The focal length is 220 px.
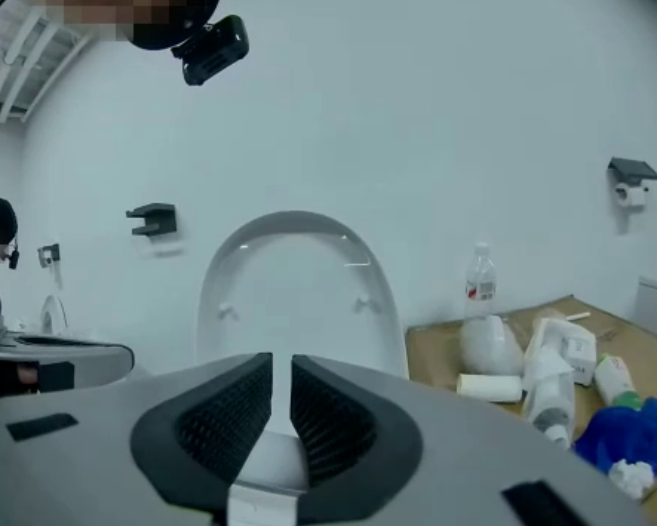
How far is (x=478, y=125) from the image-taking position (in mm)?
529

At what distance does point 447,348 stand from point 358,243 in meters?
0.325

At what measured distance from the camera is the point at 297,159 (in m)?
0.593

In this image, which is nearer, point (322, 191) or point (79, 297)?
point (322, 191)

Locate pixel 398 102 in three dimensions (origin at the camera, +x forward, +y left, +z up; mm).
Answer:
(544, -211, 439)

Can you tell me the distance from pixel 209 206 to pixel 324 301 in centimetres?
51.0

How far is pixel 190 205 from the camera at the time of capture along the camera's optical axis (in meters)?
0.643

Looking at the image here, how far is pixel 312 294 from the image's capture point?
39.2cm

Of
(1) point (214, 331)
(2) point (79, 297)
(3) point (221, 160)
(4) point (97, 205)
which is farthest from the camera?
(2) point (79, 297)

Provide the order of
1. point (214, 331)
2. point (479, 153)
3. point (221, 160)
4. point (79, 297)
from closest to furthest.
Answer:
point (214, 331), point (479, 153), point (221, 160), point (79, 297)

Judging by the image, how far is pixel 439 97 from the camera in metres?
0.529

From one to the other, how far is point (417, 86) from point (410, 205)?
13.79 inches

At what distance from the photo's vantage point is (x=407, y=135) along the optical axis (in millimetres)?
556

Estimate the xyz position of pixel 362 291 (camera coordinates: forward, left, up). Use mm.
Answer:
(385, -58, -48)

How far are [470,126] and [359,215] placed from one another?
0.412 meters

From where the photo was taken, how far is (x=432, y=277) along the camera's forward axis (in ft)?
1.958

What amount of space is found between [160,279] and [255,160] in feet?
1.851

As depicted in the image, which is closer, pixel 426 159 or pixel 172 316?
pixel 426 159

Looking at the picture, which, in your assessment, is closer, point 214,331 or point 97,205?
point 214,331

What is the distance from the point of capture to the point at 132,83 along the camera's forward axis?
59.4 centimetres

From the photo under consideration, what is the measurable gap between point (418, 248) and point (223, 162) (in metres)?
0.633

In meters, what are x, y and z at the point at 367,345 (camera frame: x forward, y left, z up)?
(0.382, -0.069, -0.143)

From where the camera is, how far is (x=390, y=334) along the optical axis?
0.366m
